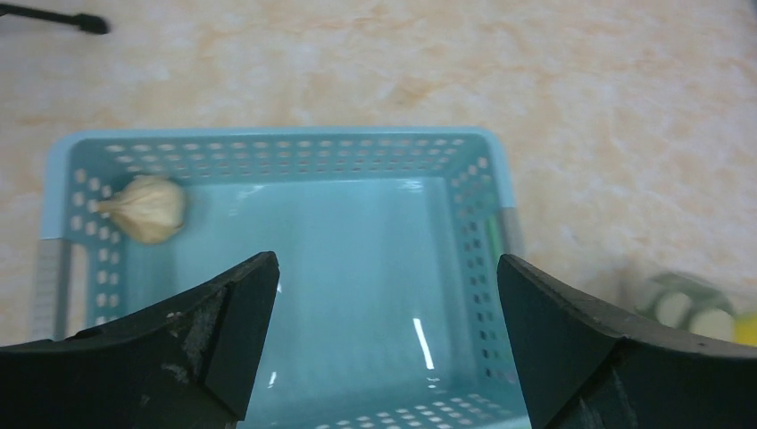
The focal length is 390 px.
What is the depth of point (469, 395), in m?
0.31
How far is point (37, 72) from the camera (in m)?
0.31
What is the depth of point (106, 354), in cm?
6.1
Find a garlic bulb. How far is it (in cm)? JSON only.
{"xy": [145, 207], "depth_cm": 26.2}
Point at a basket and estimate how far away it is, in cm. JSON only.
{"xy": [377, 206], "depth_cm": 34.7}
